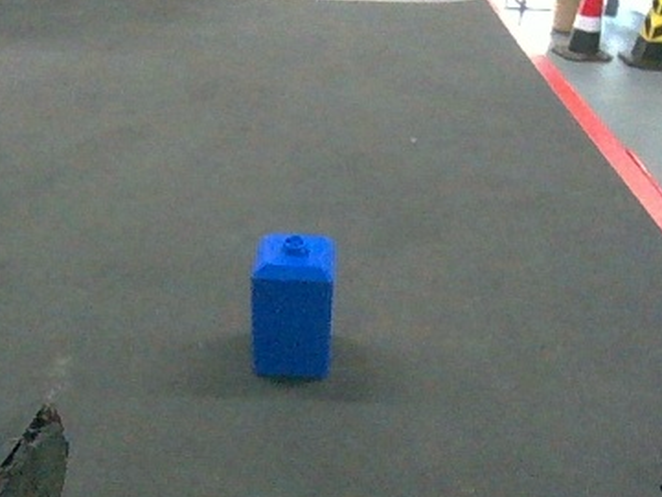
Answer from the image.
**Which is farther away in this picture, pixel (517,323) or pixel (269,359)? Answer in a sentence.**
I think pixel (517,323).

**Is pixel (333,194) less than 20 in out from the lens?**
Nope.

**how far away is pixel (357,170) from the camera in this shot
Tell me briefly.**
Roughly 28.3 in.

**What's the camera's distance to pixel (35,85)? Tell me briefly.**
Around 35.5 in.

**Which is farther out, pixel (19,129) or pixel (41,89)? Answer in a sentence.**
Pixel (41,89) lies farther out.

